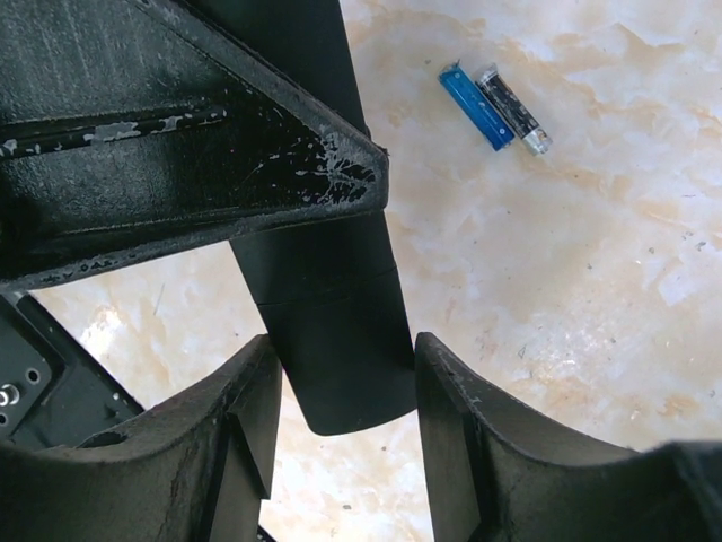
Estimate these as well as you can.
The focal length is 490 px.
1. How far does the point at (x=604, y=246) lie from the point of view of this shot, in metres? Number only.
0.216
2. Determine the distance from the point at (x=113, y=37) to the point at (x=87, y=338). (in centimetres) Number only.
25.1
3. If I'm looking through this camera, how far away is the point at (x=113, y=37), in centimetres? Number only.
7.8
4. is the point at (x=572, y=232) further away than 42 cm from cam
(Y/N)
N
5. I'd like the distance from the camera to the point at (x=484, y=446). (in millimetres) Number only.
71
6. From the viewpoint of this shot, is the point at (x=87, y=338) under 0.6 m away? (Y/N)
Y
